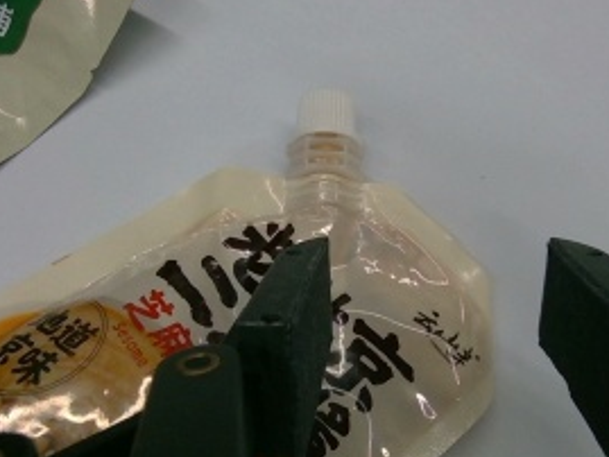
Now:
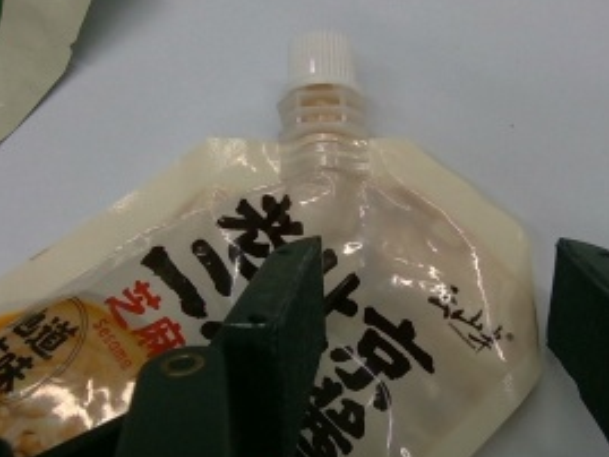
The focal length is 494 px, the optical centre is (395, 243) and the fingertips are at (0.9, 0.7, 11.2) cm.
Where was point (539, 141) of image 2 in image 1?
[505, 194]
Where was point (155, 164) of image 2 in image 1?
[169, 185]
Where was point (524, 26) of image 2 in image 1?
[497, 94]
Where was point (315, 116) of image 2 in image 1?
[321, 159]
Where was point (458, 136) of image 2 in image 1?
[438, 186]
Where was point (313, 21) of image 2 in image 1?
[319, 75]
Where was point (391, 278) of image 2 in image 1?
[379, 298]
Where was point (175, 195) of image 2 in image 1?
[188, 215]
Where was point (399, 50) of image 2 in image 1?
[393, 108]
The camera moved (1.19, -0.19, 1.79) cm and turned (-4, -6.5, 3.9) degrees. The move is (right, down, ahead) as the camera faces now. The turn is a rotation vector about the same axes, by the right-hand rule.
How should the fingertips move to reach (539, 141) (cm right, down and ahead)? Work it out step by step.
Match in image 1: (505, 194)
Lens distortion: small
Corrected for the turn = (505, 194) rotated by (4, 6.5, -3.9) degrees = (562, 147)
Disparity in x = 562 - 539 = 23 px
Pixels from centre = 562 - 395 = 167 px
Depth = (focal length * move right - pixels from centre * move ahead) / disparity = (494 * 1.19 - 167 * 1.79) / 23 = (587.86 - 298.93) / 23 = 288.93 / 23 = 12.6 cm
Right of the camera = (x - centre x) * depth / focal length = (539 - 395) * 12.6 / 494 = 3.7 cm
Down from the camera = (y - centre y) * depth / focal length = (141 - 243) * 12.6 / 494 = -2.6 cm
From the fingertips = (right, down, depth) - fingertips = (3.7, -2.6, 12.6) - (0.9, 0.7, 11.2) = (2.8, -3.3, 1.4) cm
Is that point where the fingertips would close? no
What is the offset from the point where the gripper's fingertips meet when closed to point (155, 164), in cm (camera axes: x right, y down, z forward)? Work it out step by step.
Match in image 1: (169, 185)
Lens distortion: small
Corrected for the turn = (169, 185) rotated by (4, 6.5, -3.9) degrees = (228, 166)
Disparity in x = 228 - 155 = 73 px
Pixels from centre = 228 - 395 = -167 px
Depth = (focal length * move right - pixels from centre * move ahead) / disparity = (494 * 1.19 - (-167) * 1.79) / 73 = (587.86 - (-298.93)) / 73 = 886.79 / 73 = 12.1 cm
Right of the camera = (x - centre x) * depth / focal length = (155 - 395) * 12.1 / 494 = -5.9 cm
Down from the camera = (y - centre y) * depth / focal length = (164 - 243) * 12.1 / 494 = -1.9 cm
From the fingertips = (right, down, depth) - fingertips = (-5.9, -1.9, 12.1) - (0.9, 0.7, 11.2) = (-6.8, -2.6, 0.9) cm
Is that point where the fingertips would close? no
